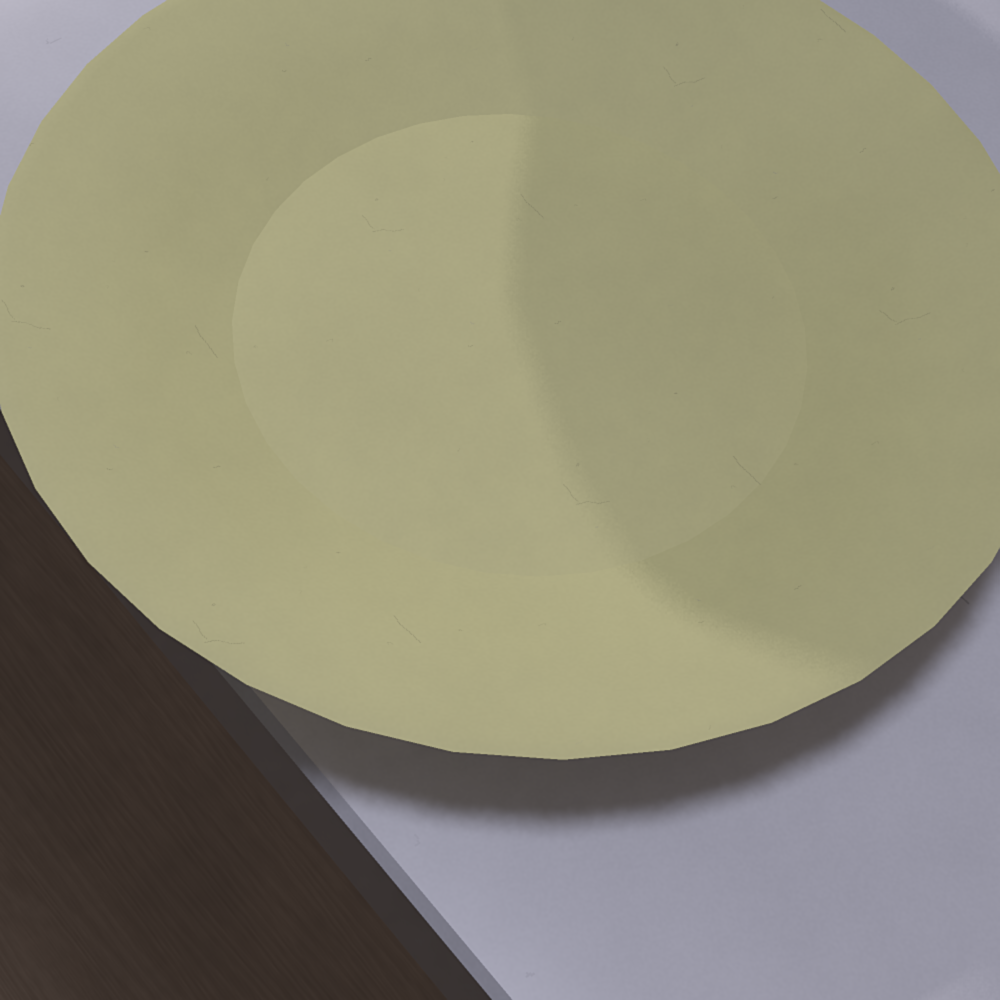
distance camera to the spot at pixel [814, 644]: 28 centimeters
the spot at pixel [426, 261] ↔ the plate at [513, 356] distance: 3 centimeters
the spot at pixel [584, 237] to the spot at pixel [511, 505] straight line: 7 centimeters
